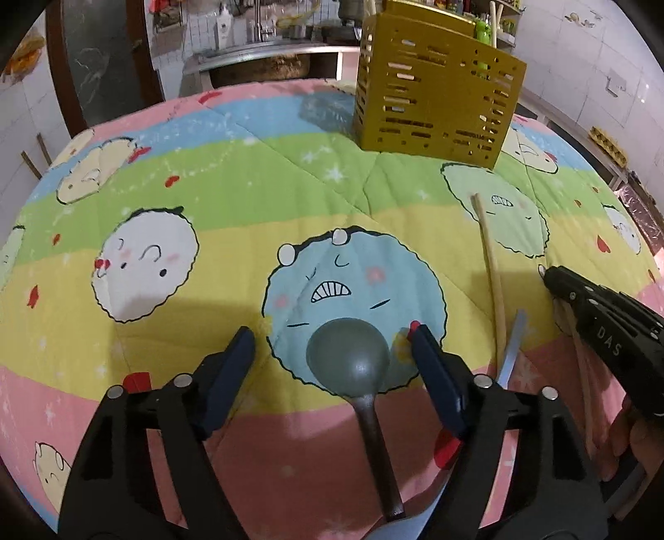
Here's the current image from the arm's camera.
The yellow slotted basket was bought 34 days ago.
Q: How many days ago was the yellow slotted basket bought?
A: 34 days ago
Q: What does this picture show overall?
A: A black gripper reaches over a colorful cartoon-print cloth with a dark ladle, wooden sticks and a yellow slotted basket on it, in a white-tiled kitchen.
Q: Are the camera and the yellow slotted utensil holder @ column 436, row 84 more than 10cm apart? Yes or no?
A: Yes
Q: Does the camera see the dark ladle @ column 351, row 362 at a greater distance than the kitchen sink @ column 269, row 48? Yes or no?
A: No
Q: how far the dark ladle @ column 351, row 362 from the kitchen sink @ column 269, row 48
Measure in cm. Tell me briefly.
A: Looks like 105.3cm.
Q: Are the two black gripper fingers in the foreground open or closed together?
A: The two gripper fingers are open, with a gap between them.
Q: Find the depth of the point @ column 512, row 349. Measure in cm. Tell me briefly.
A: The point @ column 512, row 349 sits about 10.5cm away.
